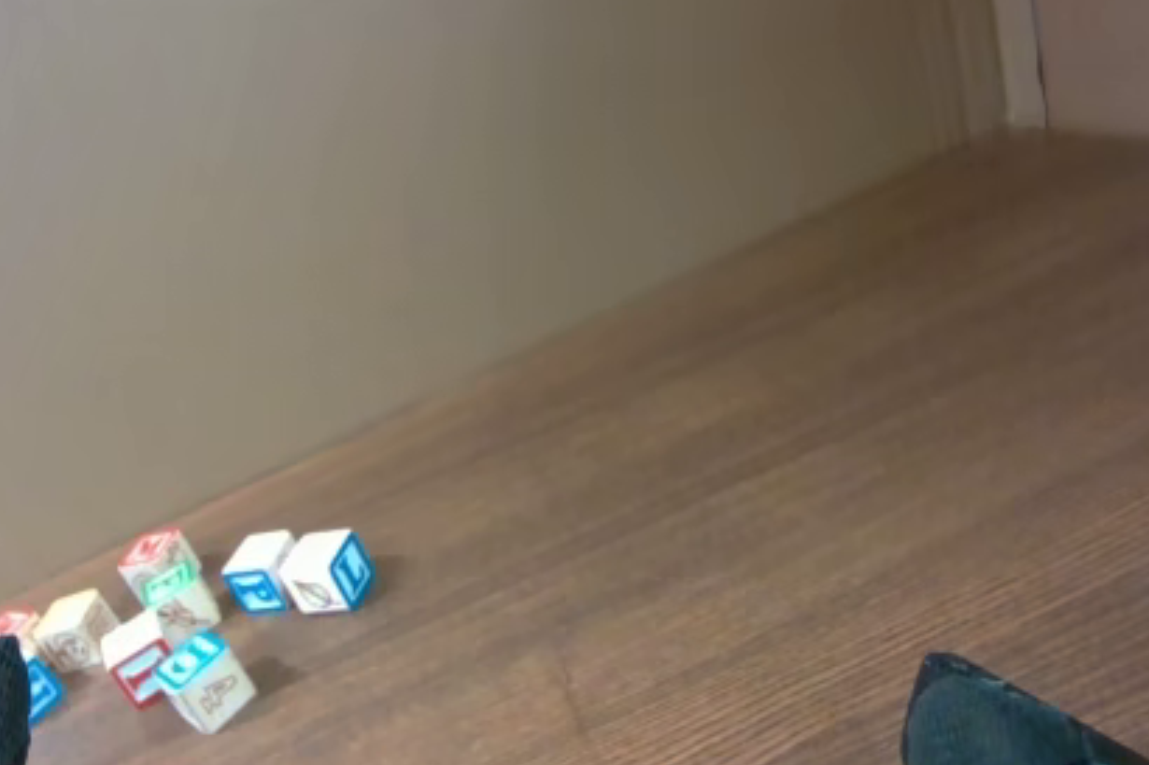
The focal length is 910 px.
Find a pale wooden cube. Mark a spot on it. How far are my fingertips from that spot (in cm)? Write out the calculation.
Where the fingertips would meet: pixel (466, 695), depth ≈ 9.5 cm
Pale wooden cube: pixel (74, 626), depth ≈ 49.8 cm
Forward = object depth - fingertip depth = 49.8 - 9.5 = 40.3 cm
Right of the fingertips ≈ -21.6 cm
Down from the fingertips ≈ 11.1 cm
Distance = sqrt(forward^2 + right^2 + down^2) = sqrt(40.3^2 + (-21.6)^2 + 11.1^2) = 47.1 cm
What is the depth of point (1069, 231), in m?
0.514
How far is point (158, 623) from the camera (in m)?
0.466
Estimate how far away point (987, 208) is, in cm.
57.7
